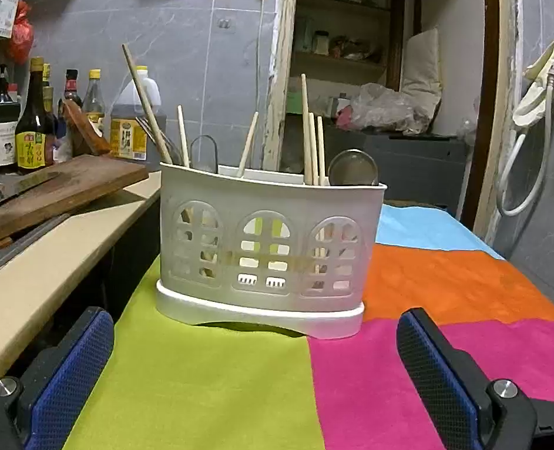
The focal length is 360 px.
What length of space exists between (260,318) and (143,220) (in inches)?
15.99

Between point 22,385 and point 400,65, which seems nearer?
point 22,385

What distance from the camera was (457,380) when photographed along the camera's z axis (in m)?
0.07

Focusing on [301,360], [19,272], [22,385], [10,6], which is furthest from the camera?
[10,6]

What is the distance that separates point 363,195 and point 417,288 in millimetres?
185

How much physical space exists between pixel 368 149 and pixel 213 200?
3.645ft

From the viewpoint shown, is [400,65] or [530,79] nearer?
[530,79]

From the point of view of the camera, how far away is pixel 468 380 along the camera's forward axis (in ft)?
0.24

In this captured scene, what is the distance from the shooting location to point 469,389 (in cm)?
7.0

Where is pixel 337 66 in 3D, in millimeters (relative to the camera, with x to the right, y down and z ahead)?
(388, -979, 2066)

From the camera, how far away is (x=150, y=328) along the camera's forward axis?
277mm

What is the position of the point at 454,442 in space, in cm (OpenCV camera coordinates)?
(4.3, 5.2, 6.6)

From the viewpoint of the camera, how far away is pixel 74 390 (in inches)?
3.05

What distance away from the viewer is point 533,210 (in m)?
0.93

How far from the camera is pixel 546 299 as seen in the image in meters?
0.38

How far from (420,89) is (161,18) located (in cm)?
140.3

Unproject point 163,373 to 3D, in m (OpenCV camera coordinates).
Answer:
(-0.077, 0.103, 0.224)

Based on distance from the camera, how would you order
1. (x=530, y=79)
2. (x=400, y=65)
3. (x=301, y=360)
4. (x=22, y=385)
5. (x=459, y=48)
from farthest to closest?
(x=400, y=65) → (x=459, y=48) → (x=530, y=79) → (x=301, y=360) → (x=22, y=385)

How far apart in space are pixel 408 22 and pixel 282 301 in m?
2.18

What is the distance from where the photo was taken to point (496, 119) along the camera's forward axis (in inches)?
37.22

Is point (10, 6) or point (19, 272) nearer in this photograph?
point (19, 272)

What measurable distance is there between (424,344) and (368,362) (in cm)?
18.9

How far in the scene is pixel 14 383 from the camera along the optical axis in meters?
0.06
